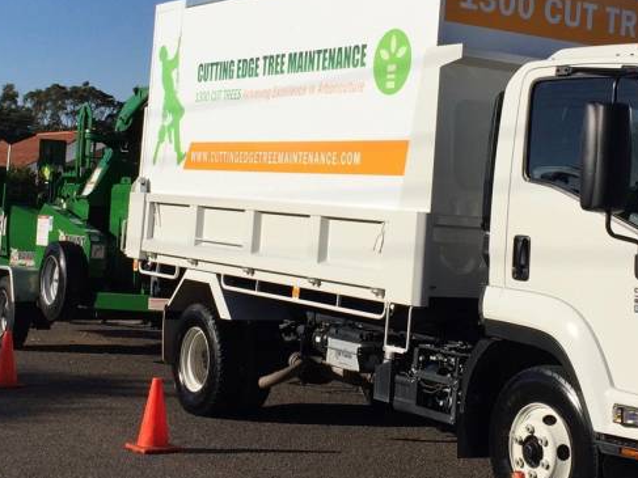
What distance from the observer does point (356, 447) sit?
30.0 feet

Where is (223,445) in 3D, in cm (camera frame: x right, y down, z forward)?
(-62, 135, 895)

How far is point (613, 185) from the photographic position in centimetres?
611

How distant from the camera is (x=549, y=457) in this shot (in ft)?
22.1

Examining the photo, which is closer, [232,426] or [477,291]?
[477,291]

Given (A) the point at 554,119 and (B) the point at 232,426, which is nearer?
(A) the point at 554,119

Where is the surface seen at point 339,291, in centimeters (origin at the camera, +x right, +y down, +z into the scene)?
(13, 32, 827)

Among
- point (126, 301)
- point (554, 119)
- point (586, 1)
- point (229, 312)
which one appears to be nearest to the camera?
point (554, 119)

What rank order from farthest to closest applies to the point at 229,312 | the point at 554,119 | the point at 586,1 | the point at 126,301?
the point at 126,301
the point at 229,312
the point at 586,1
the point at 554,119

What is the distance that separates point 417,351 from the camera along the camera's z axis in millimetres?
7887

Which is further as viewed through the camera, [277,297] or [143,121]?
[143,121]

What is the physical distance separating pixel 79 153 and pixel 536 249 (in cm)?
729

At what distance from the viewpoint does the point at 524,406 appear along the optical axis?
6.90 metres

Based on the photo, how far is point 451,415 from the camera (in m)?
7.49

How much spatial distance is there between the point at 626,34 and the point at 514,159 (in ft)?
5.76

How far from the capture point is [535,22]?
8.01 metres

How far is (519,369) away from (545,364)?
1.20 feet

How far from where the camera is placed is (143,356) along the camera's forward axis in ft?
44.6

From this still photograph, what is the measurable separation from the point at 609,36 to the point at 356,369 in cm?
256

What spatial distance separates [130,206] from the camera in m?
11.1

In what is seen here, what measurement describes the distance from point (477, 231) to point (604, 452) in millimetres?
1776

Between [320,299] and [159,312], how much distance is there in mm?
3466

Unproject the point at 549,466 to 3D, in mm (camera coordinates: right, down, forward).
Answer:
(1133, 1120, 6738)
